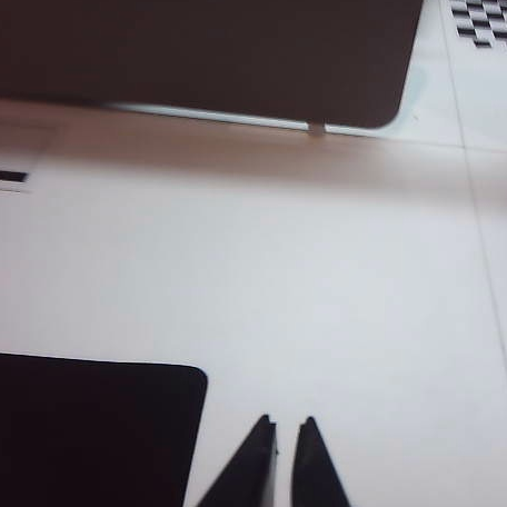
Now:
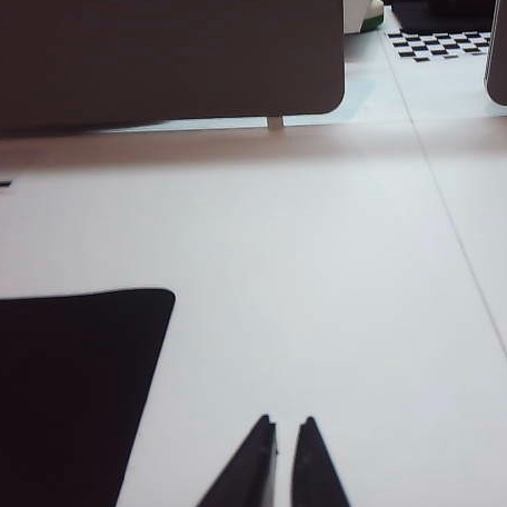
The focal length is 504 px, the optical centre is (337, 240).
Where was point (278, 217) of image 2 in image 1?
[315, 276]
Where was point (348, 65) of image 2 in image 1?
hidden
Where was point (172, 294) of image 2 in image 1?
[203, 373]
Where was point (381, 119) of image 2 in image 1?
[432, 138]
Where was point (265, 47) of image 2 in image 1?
[322, 57]
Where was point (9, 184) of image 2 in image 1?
[24, 176]
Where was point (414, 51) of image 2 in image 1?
[474, 28]
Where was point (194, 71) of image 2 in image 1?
[237, 69]
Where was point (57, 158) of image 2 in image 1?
[75, 142]
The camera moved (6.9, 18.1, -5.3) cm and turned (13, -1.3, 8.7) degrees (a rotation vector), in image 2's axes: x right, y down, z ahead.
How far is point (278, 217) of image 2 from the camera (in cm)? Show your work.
Match in image 1: (315, 276)
Lens distortion: small
With the camera's turn undone = (315, 276) rotated by (-13, 1.3, -8.7) degrees = (341, 397)
Disparity in y = 397 - 217 = 180 px
Pixels from centre = 397 - 240 = 157 px
Depth = (focal length · move down - pixels from centre · move ahead) / disparity = (504 · 18.1 - 157 · (-5.3)) / 180 = (9122.4 - (-832.1)) / 180 = 9954.5 / 180 = 55.3 cm
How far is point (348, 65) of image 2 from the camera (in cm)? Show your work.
Match in image 1: hidden, so can't triangulate
Depth ≈ 96.9 cm
